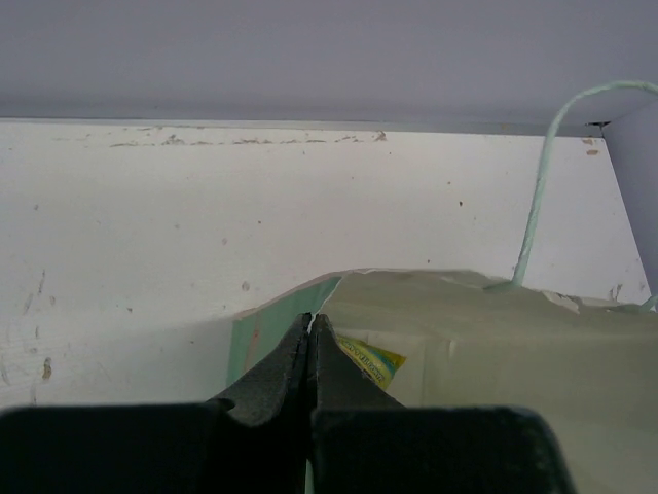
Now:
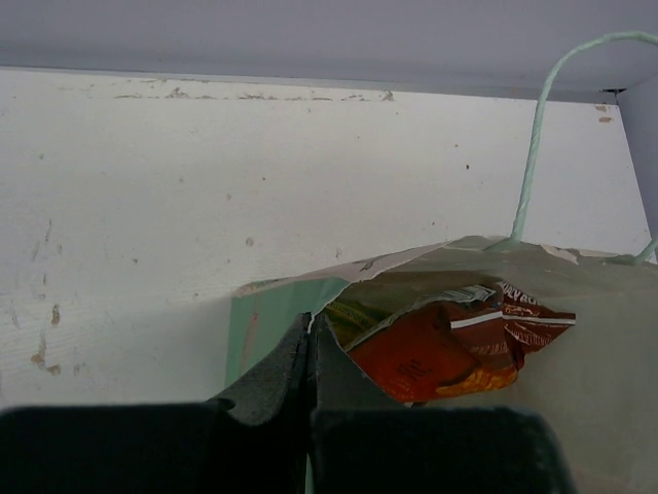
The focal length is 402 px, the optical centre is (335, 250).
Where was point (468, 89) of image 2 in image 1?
[459, 126]
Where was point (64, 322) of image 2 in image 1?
[55, 376]
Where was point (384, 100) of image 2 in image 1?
[376, 140]
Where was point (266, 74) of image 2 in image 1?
[261, 118]
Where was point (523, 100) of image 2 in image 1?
[513, 136]
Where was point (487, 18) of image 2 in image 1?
[476, 63]
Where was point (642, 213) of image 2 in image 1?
[632, 243]
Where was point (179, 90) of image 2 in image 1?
[175, 136]
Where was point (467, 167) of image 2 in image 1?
[460, 203]
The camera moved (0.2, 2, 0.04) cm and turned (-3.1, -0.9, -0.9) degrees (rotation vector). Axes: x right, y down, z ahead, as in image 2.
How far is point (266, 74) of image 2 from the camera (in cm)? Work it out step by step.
Same point in image 1: (261, 118)
Lens distortion: small
Corrected for the turn = (261, 118) rotated by (3.1, 0.9, 0.9) degrees = (268, 93)
Disparity in y = 93 - 74 = 19 px
Pixels from centre = 93 - 250 = -157 px
Depth = (focal length * move down - pixels from centre * move ahead) / disparity = (402 * 2 - (-157) * 0.04) / 19 = (804 - (-6.28)) / 19 = 810.28 / 19 = 42.6 cm
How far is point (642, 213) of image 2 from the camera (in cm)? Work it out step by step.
Same point in image 1: (632, 243)
Lens distortion: small
Corrected for the turn = (632, 243) rotated by (3.1, 0.9, 0.9) degrees = (643, 226)
Disparity in y = 226 - 213 = 13 px
Pixels from centre = 226 - 250 = -24 px
Depth = (focal length * move down - pixels from centre * move ahead) / disparity = (402 * 2 - (-24) * 0.04) / 13 = (804 - (-0.96)) / 13 = 804.96 / 13 = 61.9 cm
